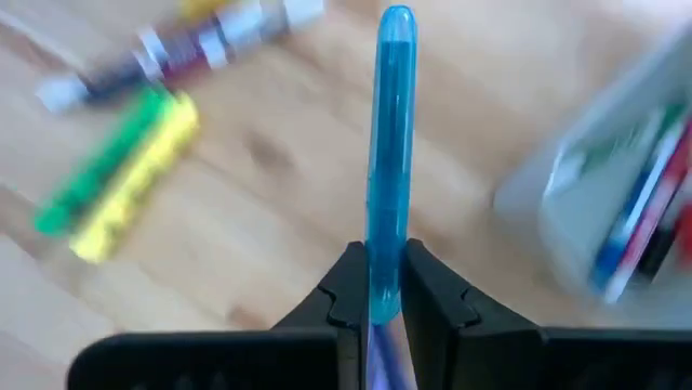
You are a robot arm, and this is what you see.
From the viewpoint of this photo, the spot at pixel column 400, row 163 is 0.10 meters away.
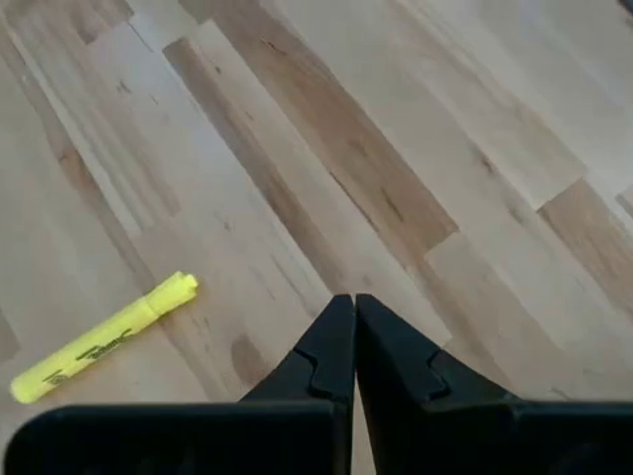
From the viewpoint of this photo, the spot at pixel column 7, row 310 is 0.28 meters away.
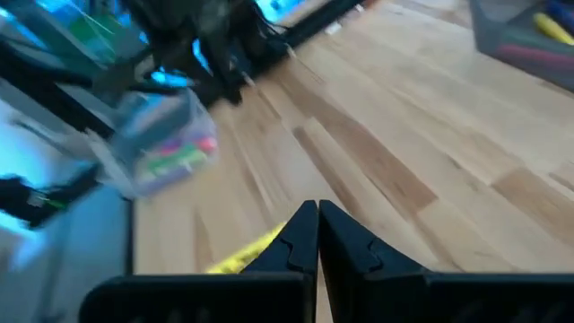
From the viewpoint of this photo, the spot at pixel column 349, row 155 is 0.39 meters away.
